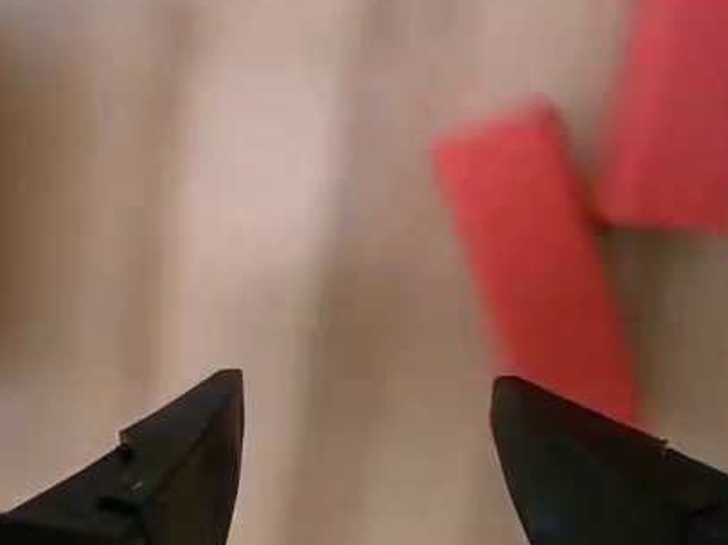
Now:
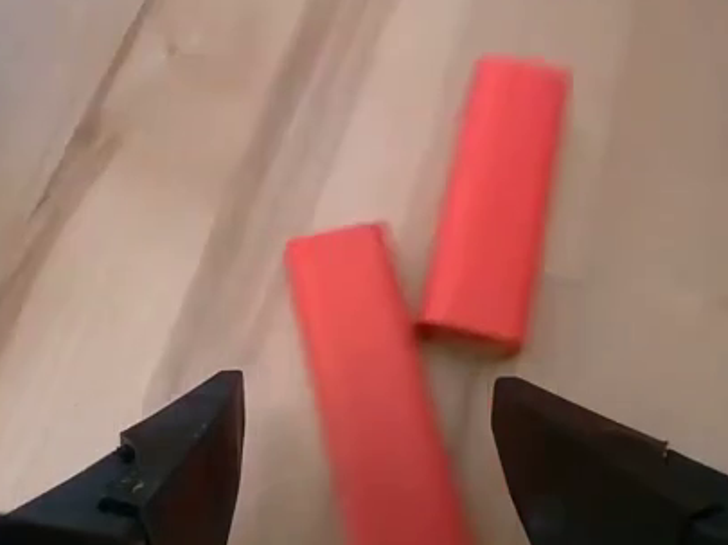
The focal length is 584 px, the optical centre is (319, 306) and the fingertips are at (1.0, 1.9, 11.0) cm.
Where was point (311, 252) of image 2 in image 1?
[462, 154]
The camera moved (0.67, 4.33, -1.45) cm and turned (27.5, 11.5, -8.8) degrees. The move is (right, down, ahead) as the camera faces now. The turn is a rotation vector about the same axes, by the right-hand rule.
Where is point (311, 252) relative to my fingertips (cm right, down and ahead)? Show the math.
Match in image 1: (462, 154)
Lens distortion: small
Without the rotation = (462, 154) rotated by (-27.5, -11.5, 8.8) degrees = (339, 454)
Disparity in y = 454 - 252 = 202 px
Pixels from centre = 454 - 306 = 148 px
Depth = (focal length · move down - pixels from centre · move ahead) / disparity = (584 · 4.33 - 148 · (-1.45)) / 202 = (2528.72 - (-214.6)) / 202 = 2743.32 / 202 = 13.6 cm
Right of the camera = (x - centre x) · depth / focal length = (311 - 319) · 13.6 / 584 = -0.2 cm
Down from the camera = (y - centre y) · depth / focal length = (252 - 306) · 13.6 / 584 = -1.3 cm
From the fingertips = (right, down, depth) - fingertips = (-0.2, -1.3, 13.6) - (1.0, 1.9, 11.0) = (-1.2, -3.2, 2.6) cm
Would closing now pinch that exact spot? no
